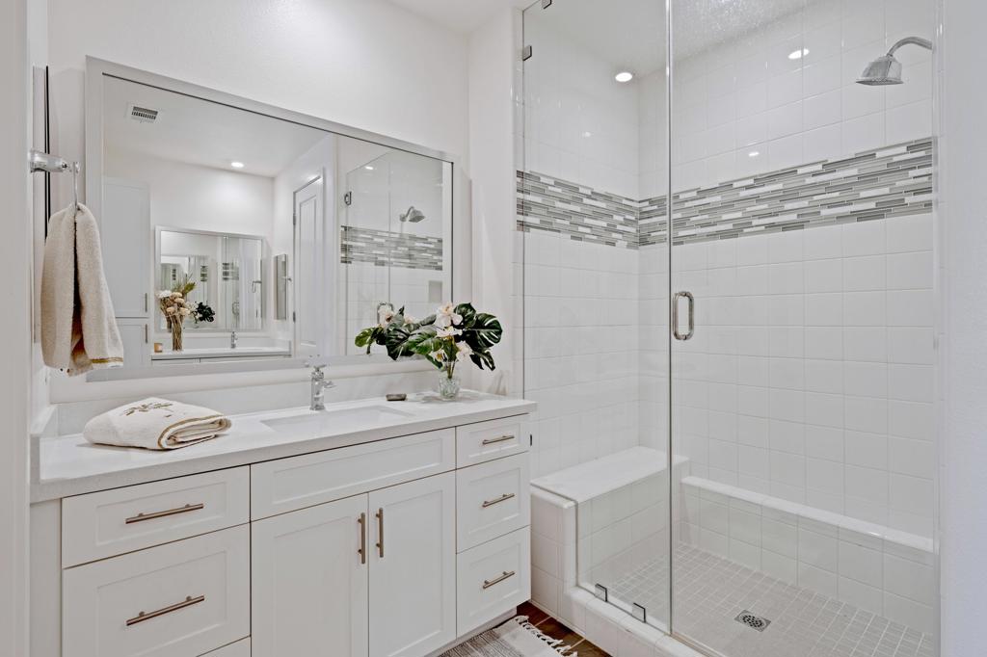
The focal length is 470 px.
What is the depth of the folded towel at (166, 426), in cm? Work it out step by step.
Edges: (86, 424), (232, 424)
Physical span ≈ 44.4 cm
Span in the image = 232 - 86 = 146 px
Depth = focal length · physical span / span in the image = 470 · 44.4 / 146 = 142.9 cm
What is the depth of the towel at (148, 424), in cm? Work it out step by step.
Edges: (91, 418), (226, 432)
Physical span ≈ 41.3 cm
Span in the image = √((226 - 91)² + (432 - 418)²) = 136 px
Depth = focal length · physical span / span in the image = 470 · 41.3 / 136 = 142.7 cm
